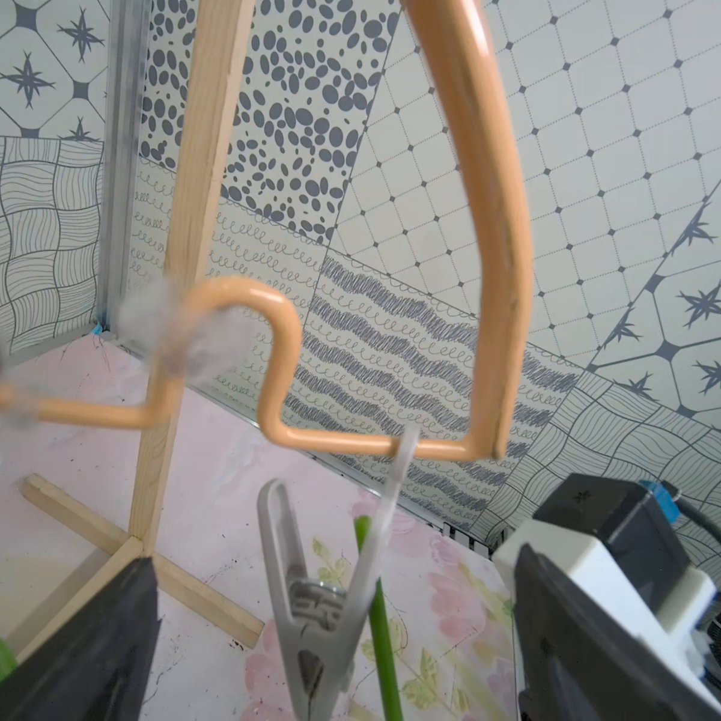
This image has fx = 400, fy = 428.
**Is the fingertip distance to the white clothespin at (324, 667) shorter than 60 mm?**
Yep

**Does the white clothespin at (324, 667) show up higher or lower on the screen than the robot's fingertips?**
Lower

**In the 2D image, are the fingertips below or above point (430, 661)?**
Above

